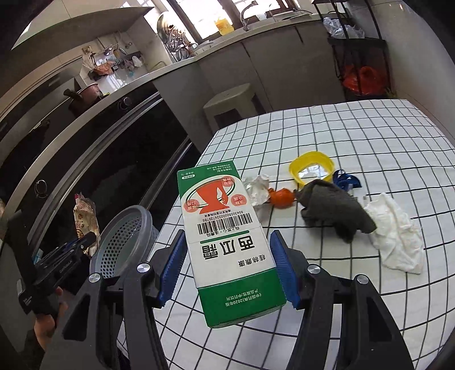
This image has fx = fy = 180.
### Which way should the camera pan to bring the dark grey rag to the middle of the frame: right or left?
Right.

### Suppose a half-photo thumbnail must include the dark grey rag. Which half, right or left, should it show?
Right.

